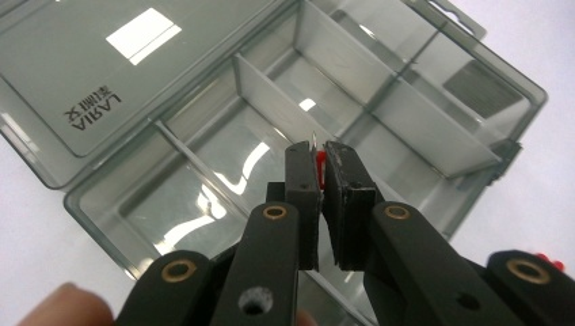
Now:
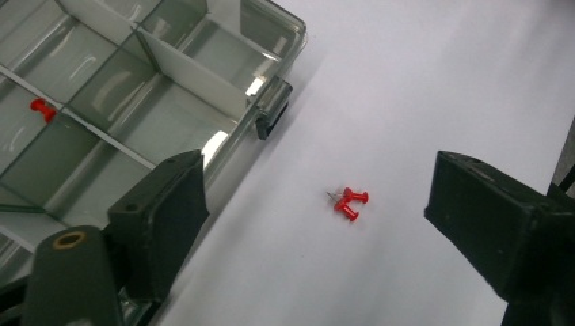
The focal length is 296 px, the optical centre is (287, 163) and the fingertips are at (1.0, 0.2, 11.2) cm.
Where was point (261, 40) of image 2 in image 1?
[476, 104]
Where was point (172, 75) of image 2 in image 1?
[384, 117]
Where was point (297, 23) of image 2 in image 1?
[537, 94]
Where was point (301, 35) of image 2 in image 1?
[539, 106]
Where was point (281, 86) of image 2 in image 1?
[513, 147]
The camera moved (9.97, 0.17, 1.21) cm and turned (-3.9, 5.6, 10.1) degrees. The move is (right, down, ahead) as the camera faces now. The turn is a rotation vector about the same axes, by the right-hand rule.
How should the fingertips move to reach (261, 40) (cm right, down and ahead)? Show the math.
Match in image 1: (476, 104)
Lens distortion: small
With the camera's turn undone = (476, 104) rotated by (3.9, -5.6, -10.1) degrees = (427, 58)
Parallax in x = 427 - 261 = 166 px
Pixels from centre = 427 - 287 = 140 px
Depth = (focal length * move right - pixels from centre * move ahead) / parallax = (296 * 9.97 - 140 * 1.21) / 166 = (2951.12 - 169.4) / 166 = 2781.72 / 166 = 16.8 cm
Right of the camera = (x - centre x) * depth / focal length = (261 - 287) * 16.8 / 296 = -1.5 cm
Down from the camera = (y - centre y) * depth / focal length = (40 - 163) * 16.8 / 296 = -7.0 cm
Offset = (right, down, depth) - fingertips = (-1.5, -7.0, 16.8) - (1.0, 0.2, 11.2) = (-2.5, -7.2, 5.6) cm
Between the fingers? no
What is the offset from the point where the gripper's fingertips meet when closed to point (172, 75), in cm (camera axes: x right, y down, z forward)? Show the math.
Match in image 1: (384, 117)
Lens distortion: small
With the camera's turn undone = (384, 117) rotated by (3.9, -5.6, -10.1) degrees = (343, 84)
Parallax in x = 343 - 172 = 171 px
Pixels from centre = 343 - 287 = 56 px
Depth = (focal length * move right - pixels from centre * move ahead) / parallax = (296 * 9.97 - 56 * 1.21) / 171 = (2951.12 - 67.76) / 171 = 2883.36 / 171 = 16.9 cm
Right of the camera = (x - centre x) * depth / focal length = (172 - 287) * 16.9 / 296 = -6.6 cm
Down from the camera = (y - centre y) * depth / focal length = (75 - 163) * 16.9 / 296 = -5.0 cm
Offset = (right, down, depth) - fingertips = (-6.6, -5.0, 16.9) - (1.0, 0.2, 11.2) = (-7.6, -5.2, 5.7) cm
Between the fingers? no
